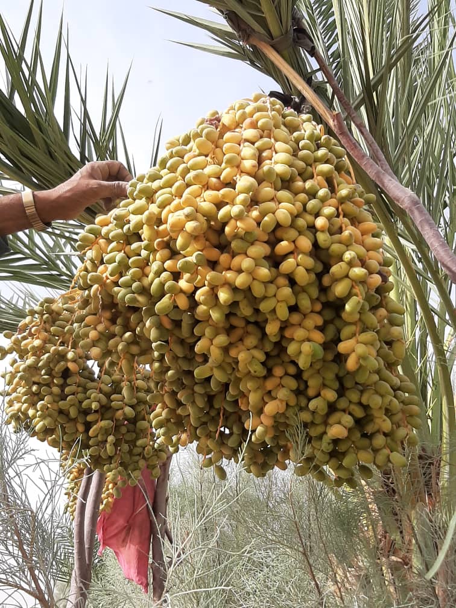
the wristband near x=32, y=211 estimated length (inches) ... 2.5
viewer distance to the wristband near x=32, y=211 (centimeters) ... 130.3
